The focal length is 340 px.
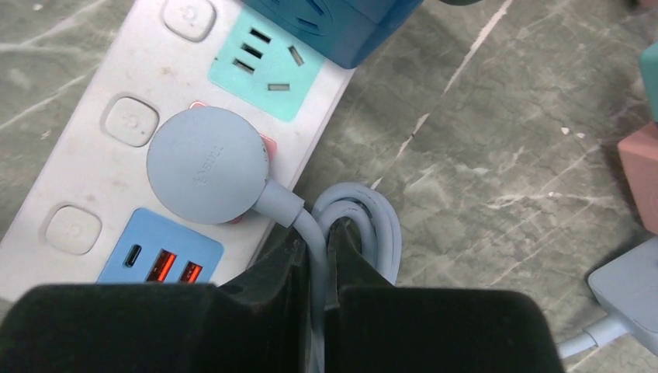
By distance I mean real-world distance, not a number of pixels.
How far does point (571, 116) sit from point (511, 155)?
4.3 cm

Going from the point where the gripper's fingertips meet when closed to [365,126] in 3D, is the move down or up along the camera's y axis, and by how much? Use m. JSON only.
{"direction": "up", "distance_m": 0.047}

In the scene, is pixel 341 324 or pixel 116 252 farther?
pixel 116 252

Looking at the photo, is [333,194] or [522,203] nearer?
[333,194]

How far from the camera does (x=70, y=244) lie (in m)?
0.124

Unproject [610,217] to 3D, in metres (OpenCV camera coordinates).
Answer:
(0.159, 0.019, 0.193)

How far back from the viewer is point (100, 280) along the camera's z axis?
4.94 inches

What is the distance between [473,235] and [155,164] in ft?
0.496

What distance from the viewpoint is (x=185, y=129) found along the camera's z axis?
4.04 inches

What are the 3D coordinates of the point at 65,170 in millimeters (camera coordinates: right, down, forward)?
(-100, -5, 123)

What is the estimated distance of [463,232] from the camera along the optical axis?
175mm

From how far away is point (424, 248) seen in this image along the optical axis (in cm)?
17.2

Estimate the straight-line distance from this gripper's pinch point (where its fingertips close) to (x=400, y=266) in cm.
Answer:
4.9

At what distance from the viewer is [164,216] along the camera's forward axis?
0.130 m

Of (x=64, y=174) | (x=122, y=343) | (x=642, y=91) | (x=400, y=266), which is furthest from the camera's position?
(x=642, y=91)

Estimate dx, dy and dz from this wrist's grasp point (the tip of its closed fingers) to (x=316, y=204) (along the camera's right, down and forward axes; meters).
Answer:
(-0.003, -0.010, -0.001)

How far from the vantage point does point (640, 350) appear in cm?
20.3

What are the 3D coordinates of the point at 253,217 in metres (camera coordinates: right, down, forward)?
(-0.033, 0.013, 0.135)

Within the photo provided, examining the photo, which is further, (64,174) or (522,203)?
(522,203)

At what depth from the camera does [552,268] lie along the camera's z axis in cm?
18.7

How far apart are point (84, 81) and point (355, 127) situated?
0.117 meters

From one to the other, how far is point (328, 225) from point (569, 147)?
0.146m

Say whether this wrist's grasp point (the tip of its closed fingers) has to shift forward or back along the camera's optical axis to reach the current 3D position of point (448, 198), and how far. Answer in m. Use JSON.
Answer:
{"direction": "forward", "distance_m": 0.023}

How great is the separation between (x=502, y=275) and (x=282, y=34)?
0.163m

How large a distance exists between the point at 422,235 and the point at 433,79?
3.08 inches

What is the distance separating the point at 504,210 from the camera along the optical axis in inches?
7.06

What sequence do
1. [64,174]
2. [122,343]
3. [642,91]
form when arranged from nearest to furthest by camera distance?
[122,343] → [64,174] → [642,91]
